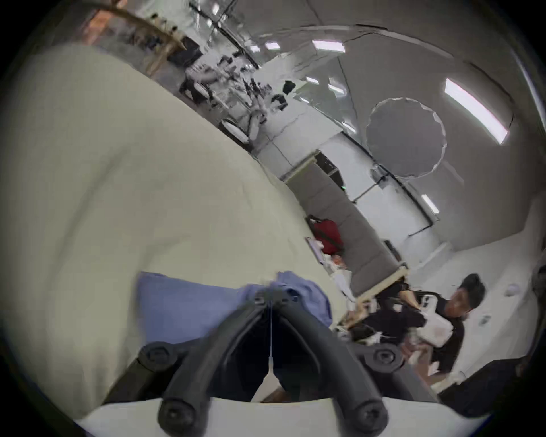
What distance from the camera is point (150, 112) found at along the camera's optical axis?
354 mm

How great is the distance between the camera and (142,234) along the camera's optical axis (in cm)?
18.0

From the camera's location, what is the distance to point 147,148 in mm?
277

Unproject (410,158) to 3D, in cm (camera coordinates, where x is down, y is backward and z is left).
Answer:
(-55.7, -107.1, -127.3)

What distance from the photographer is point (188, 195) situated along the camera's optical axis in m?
0.32

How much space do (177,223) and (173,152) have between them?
9.37 inches

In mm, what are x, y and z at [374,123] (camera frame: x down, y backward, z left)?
(-999, -1289, -1058)

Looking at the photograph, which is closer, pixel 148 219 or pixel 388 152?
pixel 148 219

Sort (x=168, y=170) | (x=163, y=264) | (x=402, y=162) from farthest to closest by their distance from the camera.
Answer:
(x=402, y=162) → (x=168, y=170) → (x=163, y=264)

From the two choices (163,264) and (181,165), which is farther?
(181,165)

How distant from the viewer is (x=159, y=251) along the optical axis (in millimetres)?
192

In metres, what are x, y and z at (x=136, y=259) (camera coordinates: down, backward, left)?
(0.051, -0.151, 0.173)

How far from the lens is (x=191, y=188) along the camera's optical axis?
0.34 m

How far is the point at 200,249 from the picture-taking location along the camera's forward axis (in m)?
0.27

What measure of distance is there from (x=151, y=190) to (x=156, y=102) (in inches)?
20.76

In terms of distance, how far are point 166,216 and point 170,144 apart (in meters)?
0.27

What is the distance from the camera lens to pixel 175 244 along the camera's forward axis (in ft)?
0.74

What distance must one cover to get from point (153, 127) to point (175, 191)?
257 millimetres

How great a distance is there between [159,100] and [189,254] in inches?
27.96

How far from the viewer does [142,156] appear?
0.25 m

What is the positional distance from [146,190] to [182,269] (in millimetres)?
156

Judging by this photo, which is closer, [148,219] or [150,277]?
[150,277]

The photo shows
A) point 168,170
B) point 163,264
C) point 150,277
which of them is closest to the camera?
point 150,277
